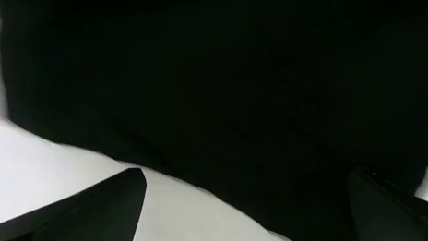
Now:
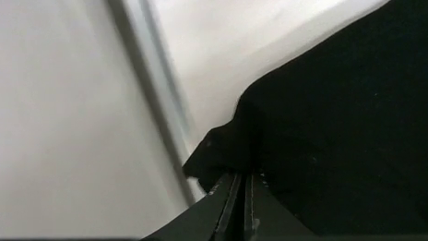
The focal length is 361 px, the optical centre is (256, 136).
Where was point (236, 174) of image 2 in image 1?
on the gripper
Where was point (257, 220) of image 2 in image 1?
on the gripper
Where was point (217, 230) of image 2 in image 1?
on the gripper
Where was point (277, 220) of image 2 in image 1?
on the gripper
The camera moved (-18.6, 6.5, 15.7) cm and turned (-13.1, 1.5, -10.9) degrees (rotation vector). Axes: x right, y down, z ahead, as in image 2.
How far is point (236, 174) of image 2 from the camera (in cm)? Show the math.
Same point in image 1: it moves with the camera, so can't triangulate
Estimated depth: about 13.3 cm
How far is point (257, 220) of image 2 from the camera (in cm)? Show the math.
Same point in image 1: it moves with the camera, so can't triangulate
Estimated depth: about 9.0 cm
